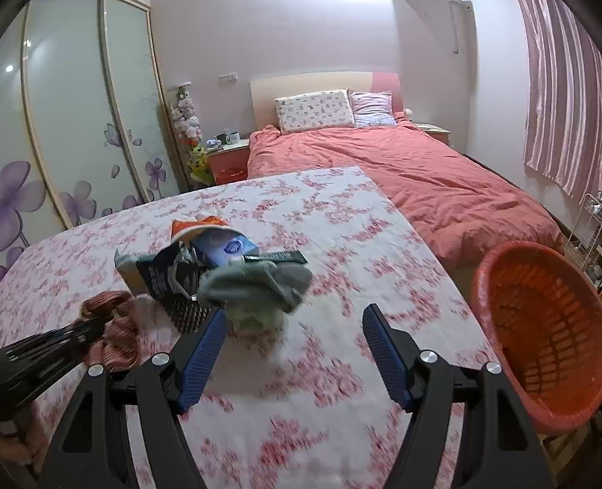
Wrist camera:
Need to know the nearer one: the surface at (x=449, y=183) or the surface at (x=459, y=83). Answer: surface at (x=449, y=183)
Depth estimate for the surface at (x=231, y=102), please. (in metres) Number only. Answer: 1.96
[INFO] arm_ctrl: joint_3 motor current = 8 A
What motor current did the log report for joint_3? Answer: 8 A
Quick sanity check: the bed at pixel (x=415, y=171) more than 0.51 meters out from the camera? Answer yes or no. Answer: Yes.
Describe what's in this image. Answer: A bedroom with a pile of packets and cloth on a floral-covered table, black gripper parts in the foreground, an orange-red plastic basket on the right, and a bed with coral bedding behind.
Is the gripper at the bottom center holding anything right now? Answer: No, its jaws are open with nothing between them.
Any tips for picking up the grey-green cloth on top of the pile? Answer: Pinch a loose fold from above and lift slowly so the items under it don't get dragged along.
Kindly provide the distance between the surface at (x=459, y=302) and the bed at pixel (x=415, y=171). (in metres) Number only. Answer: 1.09
